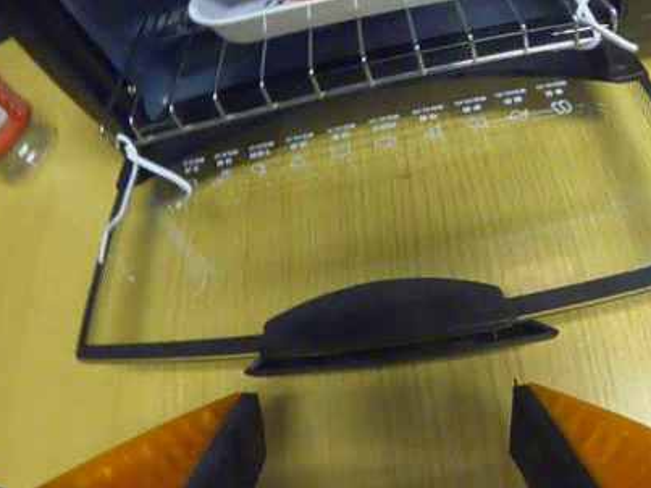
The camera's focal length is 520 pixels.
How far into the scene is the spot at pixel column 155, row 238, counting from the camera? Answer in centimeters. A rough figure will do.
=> 31 cm
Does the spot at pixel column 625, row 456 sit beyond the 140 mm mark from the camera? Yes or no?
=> no
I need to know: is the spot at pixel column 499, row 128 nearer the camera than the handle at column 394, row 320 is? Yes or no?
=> no
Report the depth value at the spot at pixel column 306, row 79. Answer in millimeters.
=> 247 mm
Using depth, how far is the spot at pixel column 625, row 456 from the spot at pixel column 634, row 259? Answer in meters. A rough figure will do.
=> 0.13 m
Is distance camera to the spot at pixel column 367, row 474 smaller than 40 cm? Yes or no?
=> yes
